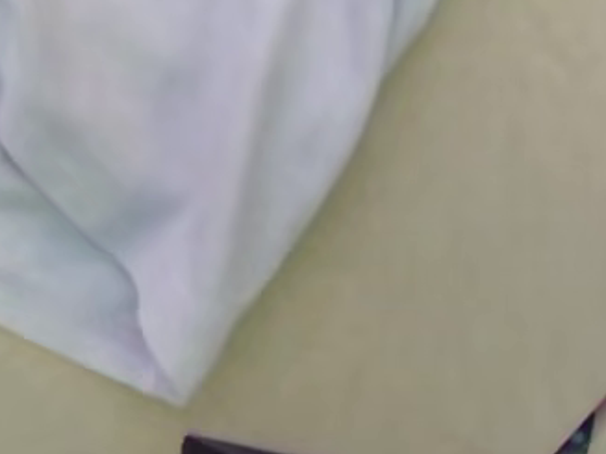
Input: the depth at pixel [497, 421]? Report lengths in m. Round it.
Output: approx. 0.28 m
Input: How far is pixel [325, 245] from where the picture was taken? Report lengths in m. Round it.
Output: approx. 0.23 m
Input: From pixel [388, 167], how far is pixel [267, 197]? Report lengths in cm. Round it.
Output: approx. 5 cm
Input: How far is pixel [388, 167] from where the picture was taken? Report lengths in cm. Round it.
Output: approx. 24 cm
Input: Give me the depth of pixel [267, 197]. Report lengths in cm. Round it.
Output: approx. 22 cm
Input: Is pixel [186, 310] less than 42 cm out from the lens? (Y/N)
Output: Y
